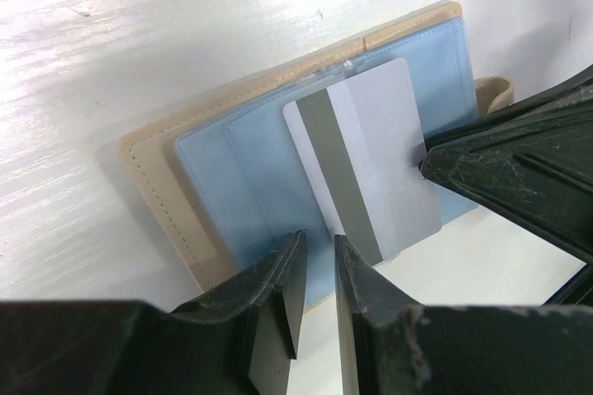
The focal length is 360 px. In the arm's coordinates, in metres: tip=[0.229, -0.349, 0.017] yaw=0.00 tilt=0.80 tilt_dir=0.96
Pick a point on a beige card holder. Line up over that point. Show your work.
Beige card holder: pixel (147, 155)
Going straight down, the gripper lands at: (313, 238)
Gap right in the picture ≈ -0.059 m
Gap up in the picture ≈ 0.039 m
Picture right, in the arm's axes = (cos(yaw), sin(yaw)) = (cos(0.00), sin(0.00)) = (1.000, 0.000)
Picture up, in the arm's axes = (-sin(yaw), cos(yaw)) = (0.000, 1.000)
Move = gap right · picture right + gap up · picture up = -0.059 · (1.000, 0.000) + 0.039 · (0.000, 1.000) = (-0.059, 0.039) m
Goal = tip + move = (0.229, -0.349) + (-0.059, 0.039) = (0.170, -0.310) m
Length of the move = √((-0.059)² + 0.039²) = 0.071 m
Lined up to begin with (within 0.02 m)? 0.071 ≥ 0.02, so no
